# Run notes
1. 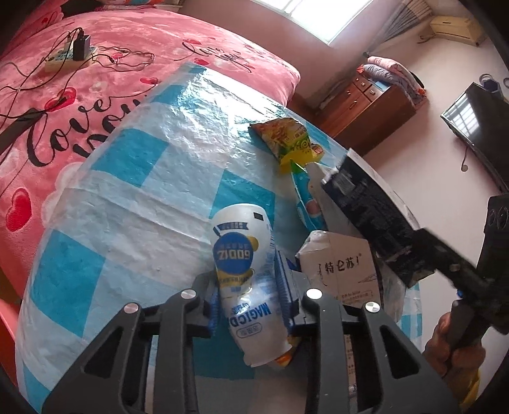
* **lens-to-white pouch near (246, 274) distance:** 9.7 cm.
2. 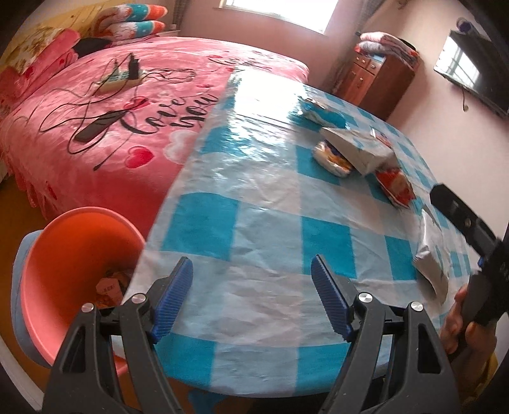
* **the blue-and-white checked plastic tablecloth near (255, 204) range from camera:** 16.8 cm.
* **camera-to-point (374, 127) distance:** 40.6 cm.
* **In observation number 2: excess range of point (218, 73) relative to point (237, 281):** 46.8 cm.
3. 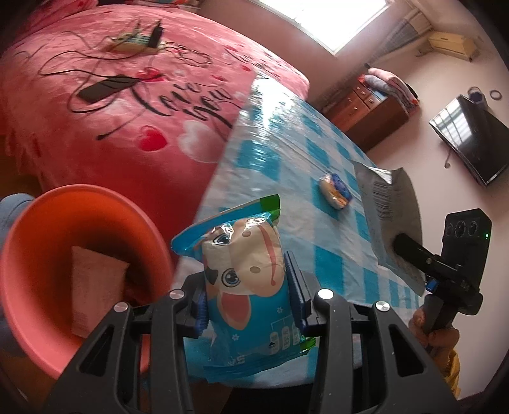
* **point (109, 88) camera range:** 26.0 cm.
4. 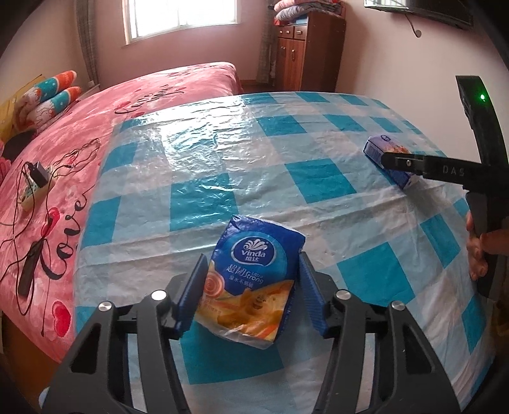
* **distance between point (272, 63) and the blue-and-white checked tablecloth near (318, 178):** 238.5 cm.
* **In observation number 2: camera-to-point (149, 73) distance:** 53.3 cm.
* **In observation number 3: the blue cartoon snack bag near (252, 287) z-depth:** 8.5 cm.
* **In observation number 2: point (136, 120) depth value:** 35.1 cm.
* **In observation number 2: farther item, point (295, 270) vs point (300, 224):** Point (300, 224).
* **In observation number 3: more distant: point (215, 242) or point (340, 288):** Point (340, 288).
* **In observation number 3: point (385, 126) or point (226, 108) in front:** Point (226, 108).
